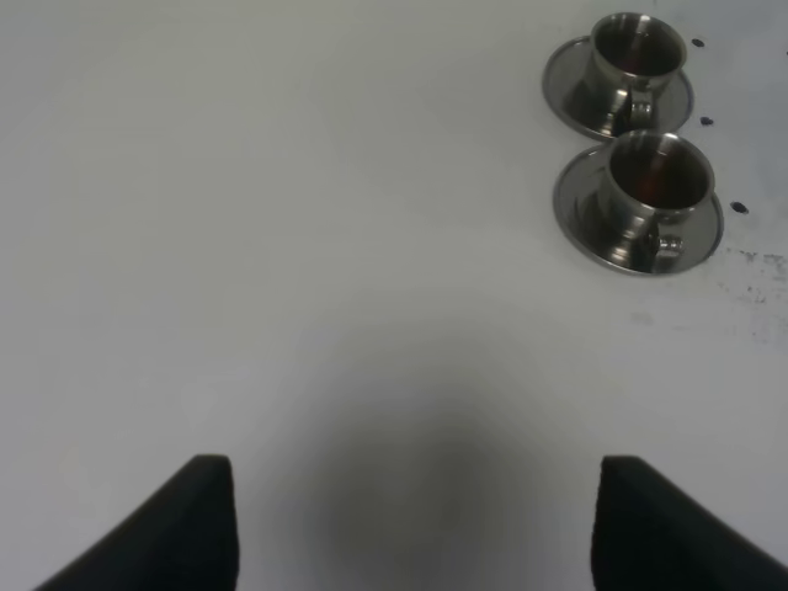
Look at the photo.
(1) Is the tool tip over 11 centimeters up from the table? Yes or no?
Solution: yes
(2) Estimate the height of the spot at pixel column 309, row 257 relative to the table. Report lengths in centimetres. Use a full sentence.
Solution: Relative to the table, the height of the spot at pixel column 309, row 257 is 0.0 centimeters.
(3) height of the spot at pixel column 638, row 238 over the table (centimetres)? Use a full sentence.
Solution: Measured up from the table, the spot at pixel column 638, row 238 is at 2.1 centimeters.
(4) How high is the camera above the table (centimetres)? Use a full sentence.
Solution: The lens's height over the table is 36.6 centimeters.
